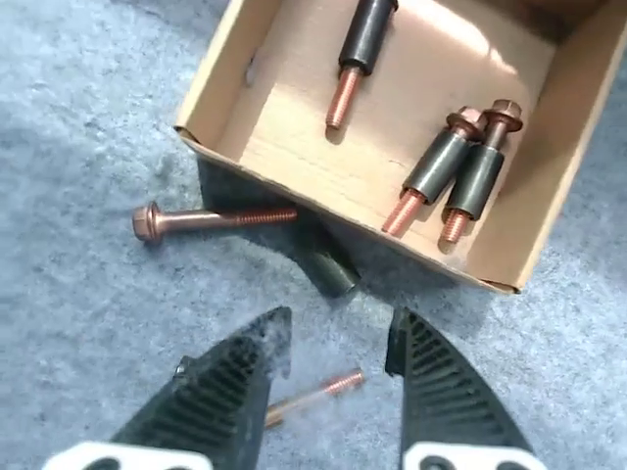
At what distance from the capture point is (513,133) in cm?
23.3

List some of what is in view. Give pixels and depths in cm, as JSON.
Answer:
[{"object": "box", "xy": [294, 147], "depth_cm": 21.8}]

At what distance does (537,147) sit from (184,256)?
0.178 meters

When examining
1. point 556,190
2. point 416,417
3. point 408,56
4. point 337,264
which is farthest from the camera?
point 408,56

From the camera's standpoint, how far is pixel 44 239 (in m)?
0.206

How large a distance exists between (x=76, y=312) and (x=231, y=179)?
0.311 feet

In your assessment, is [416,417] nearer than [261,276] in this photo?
Yes

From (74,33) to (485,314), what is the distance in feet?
0.803

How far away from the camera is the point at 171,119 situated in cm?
21.4

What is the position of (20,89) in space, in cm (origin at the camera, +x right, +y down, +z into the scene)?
(-14.2, -6.8, 20.6)

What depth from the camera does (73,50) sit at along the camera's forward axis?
0.688 ft

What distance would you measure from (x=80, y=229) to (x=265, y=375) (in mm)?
149

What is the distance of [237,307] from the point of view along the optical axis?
0.215 metres

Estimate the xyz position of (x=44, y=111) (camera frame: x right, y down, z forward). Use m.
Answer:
(-0.131, -0.058, 0.207)

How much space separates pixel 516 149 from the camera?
23.2 centimetres

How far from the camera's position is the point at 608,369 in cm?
23.7

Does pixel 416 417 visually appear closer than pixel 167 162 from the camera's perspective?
Yes

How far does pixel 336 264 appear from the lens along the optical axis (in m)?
0.207
